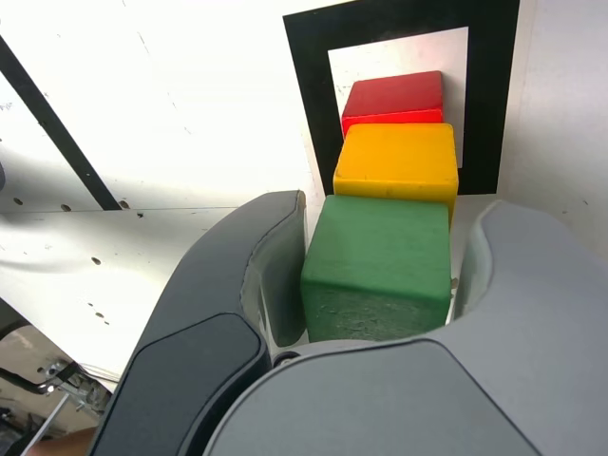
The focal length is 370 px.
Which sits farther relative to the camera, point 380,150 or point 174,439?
point 380,150

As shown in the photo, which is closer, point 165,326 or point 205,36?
point 165,326

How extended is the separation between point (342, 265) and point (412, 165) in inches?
1.74

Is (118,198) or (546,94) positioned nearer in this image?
(546,94)

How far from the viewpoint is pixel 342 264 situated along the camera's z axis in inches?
4.19

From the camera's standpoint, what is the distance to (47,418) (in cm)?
373.5

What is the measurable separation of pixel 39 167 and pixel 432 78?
28.9 cm

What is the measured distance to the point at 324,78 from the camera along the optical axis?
183 millimetres

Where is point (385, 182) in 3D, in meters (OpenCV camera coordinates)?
(0.027, -0.015, 0.121)

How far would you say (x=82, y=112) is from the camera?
0.776 ft

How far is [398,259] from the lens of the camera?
104 millimetres

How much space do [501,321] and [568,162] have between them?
159 mm

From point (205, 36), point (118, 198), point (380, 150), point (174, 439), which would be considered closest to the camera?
point (174, 439)

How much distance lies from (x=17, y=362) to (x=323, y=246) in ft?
13.228

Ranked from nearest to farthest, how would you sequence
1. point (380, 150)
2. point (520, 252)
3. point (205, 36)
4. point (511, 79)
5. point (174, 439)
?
point (174, 439), point (520, 252), point (380, 150), point (511, 79), point (205, 36)

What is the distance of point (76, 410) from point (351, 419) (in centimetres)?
420.0

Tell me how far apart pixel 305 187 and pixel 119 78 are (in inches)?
4.95

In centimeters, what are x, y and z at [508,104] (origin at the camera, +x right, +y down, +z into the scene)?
(9.6, -5.8, 17.0)

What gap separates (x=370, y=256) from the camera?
0.107 m

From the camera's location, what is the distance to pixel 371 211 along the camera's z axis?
0.120 m

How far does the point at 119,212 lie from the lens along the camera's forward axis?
297mm

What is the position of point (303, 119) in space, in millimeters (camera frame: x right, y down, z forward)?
(1, -59, 201)

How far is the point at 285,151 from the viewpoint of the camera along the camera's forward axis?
0.218 metres
